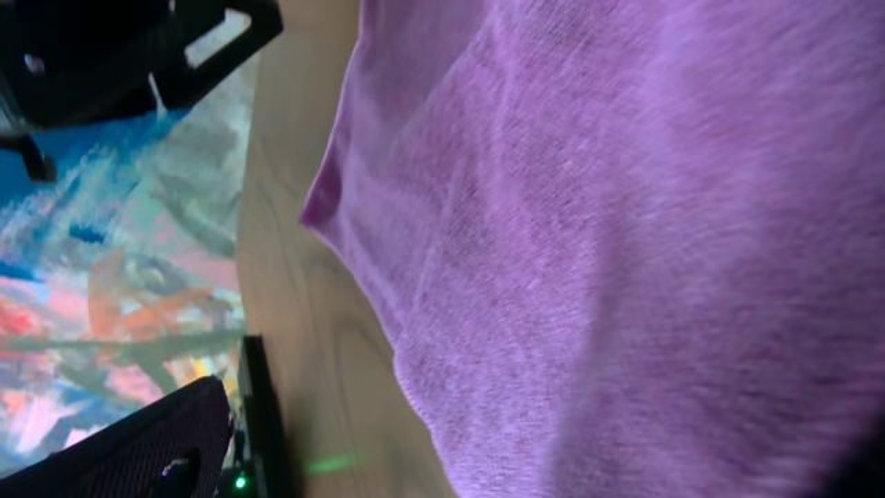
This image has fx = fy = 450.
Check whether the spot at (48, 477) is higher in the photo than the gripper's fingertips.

No.

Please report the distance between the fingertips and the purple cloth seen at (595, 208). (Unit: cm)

It's 6.5 cm.

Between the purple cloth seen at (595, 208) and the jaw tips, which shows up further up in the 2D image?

In the 2D image, the purple cloth seen at (595, 208) appears further up.

